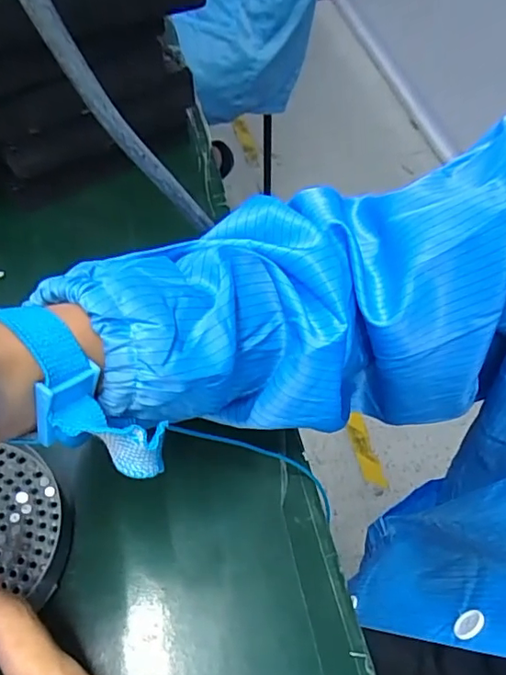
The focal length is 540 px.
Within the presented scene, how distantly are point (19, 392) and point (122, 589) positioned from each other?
130mm

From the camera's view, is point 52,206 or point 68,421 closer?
point 68,421

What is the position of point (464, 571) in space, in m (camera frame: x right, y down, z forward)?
(0.143, 0.160, 0.345)

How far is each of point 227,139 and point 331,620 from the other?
1.644 meters

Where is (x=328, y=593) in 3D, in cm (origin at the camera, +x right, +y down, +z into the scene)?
(3.7, 12.6, 24.7)

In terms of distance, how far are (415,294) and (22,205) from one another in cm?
29.2

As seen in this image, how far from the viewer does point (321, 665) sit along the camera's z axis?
22.7 centimetres

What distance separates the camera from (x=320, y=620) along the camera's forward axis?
23.9cm

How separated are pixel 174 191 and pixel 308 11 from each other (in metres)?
0.962

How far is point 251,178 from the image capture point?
168.2 centimetres

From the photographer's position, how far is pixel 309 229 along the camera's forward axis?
0.262 meters

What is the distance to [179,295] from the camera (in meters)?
0.229

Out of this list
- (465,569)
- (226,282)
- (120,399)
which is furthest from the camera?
(465,569)

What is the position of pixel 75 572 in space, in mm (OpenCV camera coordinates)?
(-90, 119, 251)

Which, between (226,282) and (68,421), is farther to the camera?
(226,282)

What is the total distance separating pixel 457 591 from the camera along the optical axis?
33.2 cm

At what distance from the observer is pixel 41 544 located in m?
0.248

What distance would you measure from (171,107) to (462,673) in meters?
0.451

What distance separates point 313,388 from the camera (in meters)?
0.252

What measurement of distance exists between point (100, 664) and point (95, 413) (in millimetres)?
128

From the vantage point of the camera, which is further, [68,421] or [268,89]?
[268,89]

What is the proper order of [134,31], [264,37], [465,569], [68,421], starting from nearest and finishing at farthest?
[68,421]
[465,569]
[134,31]
[264,37]

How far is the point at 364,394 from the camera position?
378 mm
